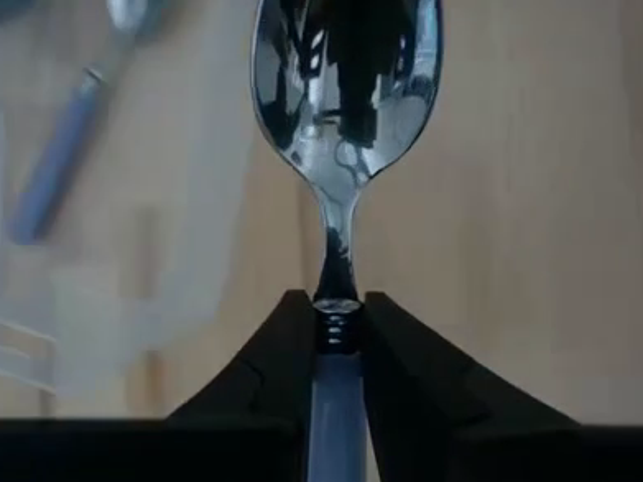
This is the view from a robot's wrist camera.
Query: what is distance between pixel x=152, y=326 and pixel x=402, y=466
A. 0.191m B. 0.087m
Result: A
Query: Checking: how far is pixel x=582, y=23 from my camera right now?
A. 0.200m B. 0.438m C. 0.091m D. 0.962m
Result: A
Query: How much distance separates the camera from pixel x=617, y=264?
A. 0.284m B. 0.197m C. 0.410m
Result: B
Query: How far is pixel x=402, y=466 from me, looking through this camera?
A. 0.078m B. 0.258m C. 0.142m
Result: A
